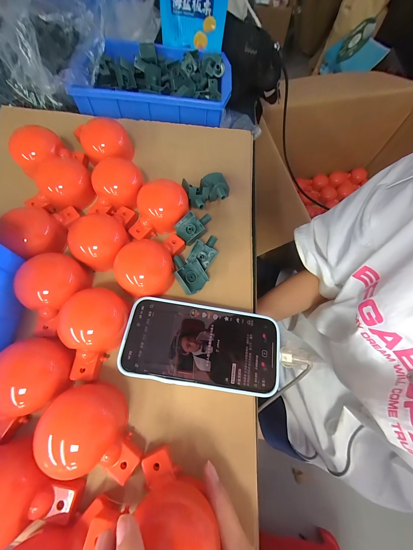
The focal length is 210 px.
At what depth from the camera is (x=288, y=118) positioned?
1.871 ft

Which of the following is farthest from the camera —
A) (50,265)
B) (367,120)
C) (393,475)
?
(367,120)

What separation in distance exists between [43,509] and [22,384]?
0.09 meters

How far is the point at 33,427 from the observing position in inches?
7.31

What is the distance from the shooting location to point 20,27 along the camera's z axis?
0.901 feet

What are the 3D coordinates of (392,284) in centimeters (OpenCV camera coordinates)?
(17.9, 0.9, 20.3)

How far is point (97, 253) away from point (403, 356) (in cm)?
33.6

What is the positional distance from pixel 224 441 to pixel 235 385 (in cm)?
4.7

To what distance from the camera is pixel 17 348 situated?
18.5cm

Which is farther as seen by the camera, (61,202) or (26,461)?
(61,202)

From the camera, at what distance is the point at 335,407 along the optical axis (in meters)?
0.33

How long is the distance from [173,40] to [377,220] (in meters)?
0.47

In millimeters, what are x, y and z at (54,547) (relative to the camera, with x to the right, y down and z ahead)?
(-101, 182, 140)

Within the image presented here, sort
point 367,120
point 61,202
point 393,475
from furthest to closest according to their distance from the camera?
1. point 367,120
2. point 393,475
3. point 61,202

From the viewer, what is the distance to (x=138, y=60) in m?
0.38

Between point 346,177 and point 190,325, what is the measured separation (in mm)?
894

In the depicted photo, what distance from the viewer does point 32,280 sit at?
206 mm

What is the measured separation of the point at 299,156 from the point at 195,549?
2.833 feet

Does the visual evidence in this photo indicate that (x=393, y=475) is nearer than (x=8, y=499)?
No

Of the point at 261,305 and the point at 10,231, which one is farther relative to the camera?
the point at 261,305

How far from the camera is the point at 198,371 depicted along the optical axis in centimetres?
19.6

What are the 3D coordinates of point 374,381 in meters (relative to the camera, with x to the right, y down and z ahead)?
(0.192, 0.122, 0.241)

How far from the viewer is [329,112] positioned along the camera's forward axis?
57.6 centimetres
